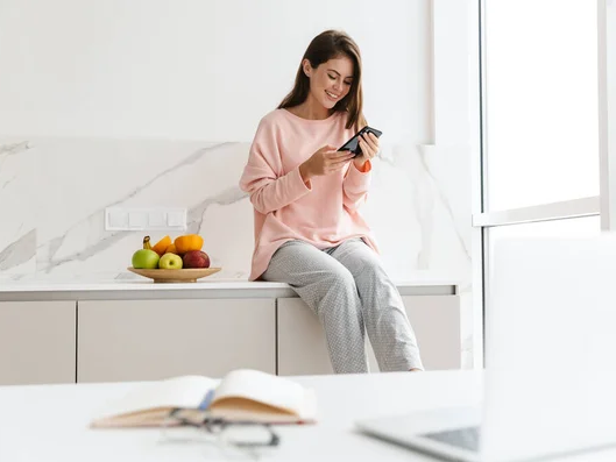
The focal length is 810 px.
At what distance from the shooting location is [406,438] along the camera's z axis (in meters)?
0.64

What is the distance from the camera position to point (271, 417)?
28.1 inches

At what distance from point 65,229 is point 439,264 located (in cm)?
142

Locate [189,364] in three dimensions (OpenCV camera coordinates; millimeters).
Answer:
(-346, 390, 2377)

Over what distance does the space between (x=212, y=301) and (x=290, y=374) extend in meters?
0.31

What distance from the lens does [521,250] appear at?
612mm

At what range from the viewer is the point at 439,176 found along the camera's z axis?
10.6 ft

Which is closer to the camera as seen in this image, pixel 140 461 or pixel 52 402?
pixel 140 461

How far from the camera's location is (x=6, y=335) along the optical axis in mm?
2330

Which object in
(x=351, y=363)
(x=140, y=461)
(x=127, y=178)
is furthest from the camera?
(x=127, y=178)

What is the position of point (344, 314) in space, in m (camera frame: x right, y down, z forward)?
(0.10, 0.24, 2.30)

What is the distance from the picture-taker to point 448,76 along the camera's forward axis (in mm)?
3259

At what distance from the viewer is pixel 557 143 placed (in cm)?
274

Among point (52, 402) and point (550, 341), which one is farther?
point (52, 402)

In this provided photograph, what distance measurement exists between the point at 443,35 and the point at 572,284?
9.13 feet

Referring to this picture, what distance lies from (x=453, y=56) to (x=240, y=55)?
86 centimetres

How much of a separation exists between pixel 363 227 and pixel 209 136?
705 millimetres

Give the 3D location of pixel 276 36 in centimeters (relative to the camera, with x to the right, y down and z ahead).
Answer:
(-12, -75, 313)

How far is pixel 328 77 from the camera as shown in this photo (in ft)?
8.77

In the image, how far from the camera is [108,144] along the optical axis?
2.94 metres

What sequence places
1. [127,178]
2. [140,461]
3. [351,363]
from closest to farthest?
[140,461] → [351,363] → [127,178]

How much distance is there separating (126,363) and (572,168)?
1527mm

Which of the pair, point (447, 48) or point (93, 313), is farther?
point (447, 48)
